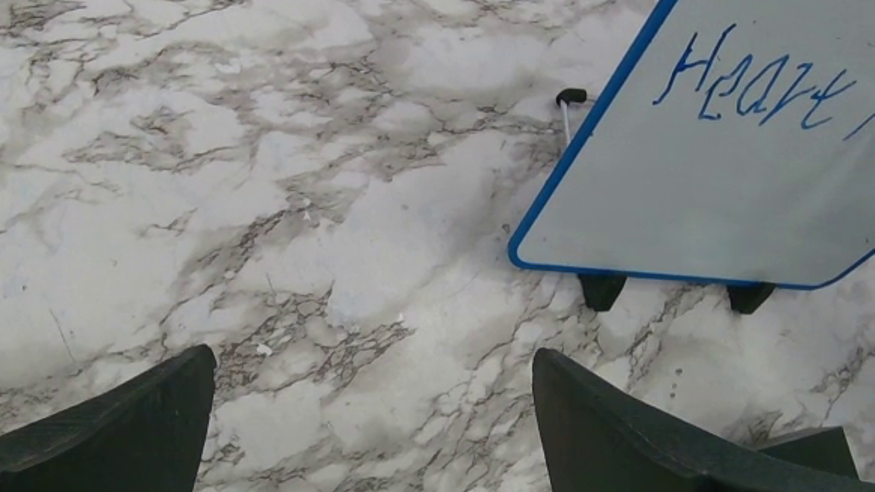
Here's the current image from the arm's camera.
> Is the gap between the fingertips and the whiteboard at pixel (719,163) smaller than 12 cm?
No.
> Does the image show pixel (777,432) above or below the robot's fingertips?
Below.
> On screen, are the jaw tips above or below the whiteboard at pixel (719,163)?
Below.
